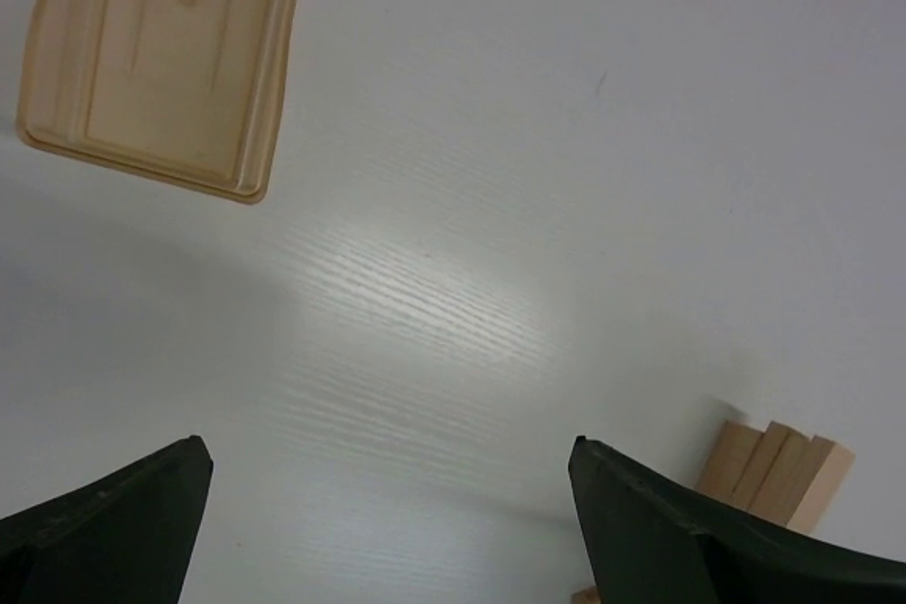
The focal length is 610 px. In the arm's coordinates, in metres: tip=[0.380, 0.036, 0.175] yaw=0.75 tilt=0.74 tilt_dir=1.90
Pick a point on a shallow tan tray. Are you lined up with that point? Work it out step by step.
Shallow tan tray: pixel (156, 89)
Spot straight below the gripper: (280, 348)
Offset right in the picture ≈ -0.048 m
Offset up in the picture ≈ 0.114 m
Picture right, in the arm's axes = (cos(yaw), sin(yaw)) = (cos(0.75), sin(0.75)) = (0.732, 0.682)
Picture up, in the arm's axes = (-sin(yaw), cos(yaw)) = (-0.682, 0.732)
Move = offset right * picture right + offset up * picture up = -0.048 * (0.732, 0.682) + 0.114 * (-0.682, 0.732) = (-0.113, 0.051) m
Target = tip + move = (0.380, 0.036) + (-0.113, 0.051) = (0.267, 0.087) m
Length of the move = sqrt((-0.113)^2 + 0.051^2) = 0.124 m
Lined up (within 0.02 m)? 0.124 >= 0.02, so no
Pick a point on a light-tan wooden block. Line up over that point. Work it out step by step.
Light-tan wooden block: pixel (738, 439)
Spot straight below the gripper: (280, 348)
Offset right in the picture ≈ 0.301 m
Offset up in the picture ≈ -0.081 m
Picture right, in the arm's axes = (cos(yaw), sin(yaw)) = (cos(0.75), sin(0.75)) = (0.732, 0.682)
Picture up, in the arm's axes = (-sin(yaw), cos(yaw)) = (-0.682, 0.732)
Move = offset right * picture right + offset up * picture up = 0.301 * (0.732, 0.682) + (-0.081) * (-0.682, 0.732) = (0.276, 0.146) m
Target = tip + move = (0.380, 0.036) + (0.276, 0.146) = (0.656, 0.182) m
Length of the move = sqrt(0.276^2 + 0.146^2) = 0.312 m
Lined up before moving (within 0.02 m)? 0.312 >= 0.02, so no
